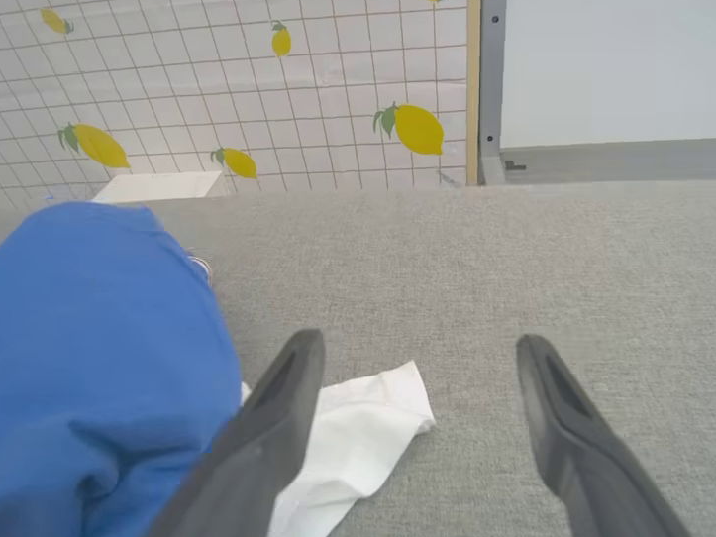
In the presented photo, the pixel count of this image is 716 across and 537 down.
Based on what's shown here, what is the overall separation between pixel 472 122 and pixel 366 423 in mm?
732

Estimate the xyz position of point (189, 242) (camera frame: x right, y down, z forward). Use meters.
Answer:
(-0.116, -0.018, 0.354)

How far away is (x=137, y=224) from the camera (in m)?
0.25

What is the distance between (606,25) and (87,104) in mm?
930

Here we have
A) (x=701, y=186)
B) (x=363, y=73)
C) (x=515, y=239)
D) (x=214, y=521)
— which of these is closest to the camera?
(x=214, y=521)

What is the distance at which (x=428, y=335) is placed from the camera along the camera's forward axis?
0.25m

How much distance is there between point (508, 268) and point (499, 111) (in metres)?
0.78

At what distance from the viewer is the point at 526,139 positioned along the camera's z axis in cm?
101.1

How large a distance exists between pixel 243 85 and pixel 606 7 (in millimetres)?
643

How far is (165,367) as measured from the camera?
0.17m

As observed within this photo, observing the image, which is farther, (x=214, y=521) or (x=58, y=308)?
(x=58, y=308)

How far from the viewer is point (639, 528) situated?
2.40 inches

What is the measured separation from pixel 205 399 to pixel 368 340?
0.326 ft

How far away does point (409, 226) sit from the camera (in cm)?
33.9

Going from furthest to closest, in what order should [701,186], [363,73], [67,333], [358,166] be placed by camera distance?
[358,166] → [363,73] → [701,186] → [67,333]

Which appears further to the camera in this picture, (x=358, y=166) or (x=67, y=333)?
(x=358, y=166)

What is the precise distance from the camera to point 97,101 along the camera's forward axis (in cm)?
90.3

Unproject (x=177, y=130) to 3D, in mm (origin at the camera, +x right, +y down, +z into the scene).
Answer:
(-318, -246, 919)

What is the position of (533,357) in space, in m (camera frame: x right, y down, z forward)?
(0.036, 0.018, 0.095)

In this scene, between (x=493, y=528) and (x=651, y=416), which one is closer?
(x=493, y=528)

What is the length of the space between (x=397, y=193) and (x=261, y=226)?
0.11 meters

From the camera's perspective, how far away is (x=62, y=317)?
0.624 feet

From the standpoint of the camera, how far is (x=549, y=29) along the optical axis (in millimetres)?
876
